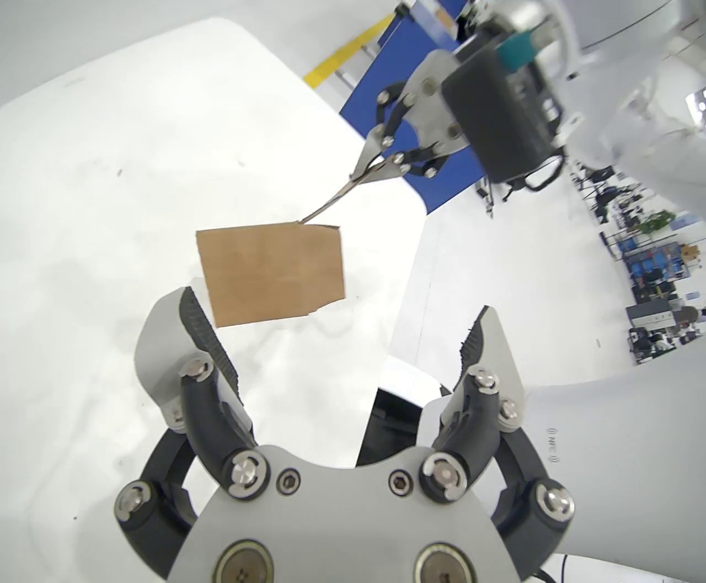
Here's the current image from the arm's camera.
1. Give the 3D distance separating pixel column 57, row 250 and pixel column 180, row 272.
Roughly 0.115 m.
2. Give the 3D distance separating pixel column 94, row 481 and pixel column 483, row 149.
Roughly 0.394 m.
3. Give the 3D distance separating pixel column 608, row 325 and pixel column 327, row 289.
Roughly 5.608 m.
